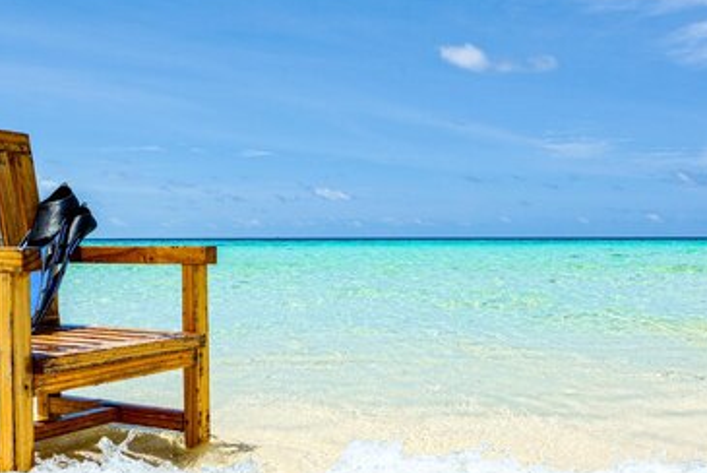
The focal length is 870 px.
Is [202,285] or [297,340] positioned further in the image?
[297,340]

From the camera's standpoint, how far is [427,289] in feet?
44.8

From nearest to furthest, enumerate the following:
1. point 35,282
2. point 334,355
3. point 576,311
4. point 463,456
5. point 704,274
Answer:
point 463,456 < point 35,282 < point 334,355 < point 576,311 < point 704,274

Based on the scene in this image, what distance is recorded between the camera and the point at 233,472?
10.3 feet

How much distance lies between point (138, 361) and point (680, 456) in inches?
89.8

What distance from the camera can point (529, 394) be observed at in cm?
481

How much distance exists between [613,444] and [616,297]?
841 cm

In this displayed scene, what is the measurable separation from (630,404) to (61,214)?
304cm

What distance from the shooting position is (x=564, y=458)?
3.57m

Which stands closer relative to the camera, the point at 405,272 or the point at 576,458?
the point at 576,458

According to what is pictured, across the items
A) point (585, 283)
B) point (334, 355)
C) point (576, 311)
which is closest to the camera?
point (334, 355)

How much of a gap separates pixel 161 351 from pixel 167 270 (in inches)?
681

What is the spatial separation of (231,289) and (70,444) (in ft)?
32.4

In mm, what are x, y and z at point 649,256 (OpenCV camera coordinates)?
(11173, 792, 32870)

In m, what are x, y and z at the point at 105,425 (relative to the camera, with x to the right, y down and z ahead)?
(-1.16, 0.89, 4.00)

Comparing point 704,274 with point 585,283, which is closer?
point 585,283

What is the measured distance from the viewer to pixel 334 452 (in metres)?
3.60

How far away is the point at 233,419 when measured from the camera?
426 cm

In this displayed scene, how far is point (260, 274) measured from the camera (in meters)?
19.0

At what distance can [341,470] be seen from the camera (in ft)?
10.3

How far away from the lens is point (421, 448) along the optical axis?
147 inches

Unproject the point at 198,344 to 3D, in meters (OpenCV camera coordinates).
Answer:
(-0.65, 0.45, 3.59)

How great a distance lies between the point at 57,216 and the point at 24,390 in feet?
3.41
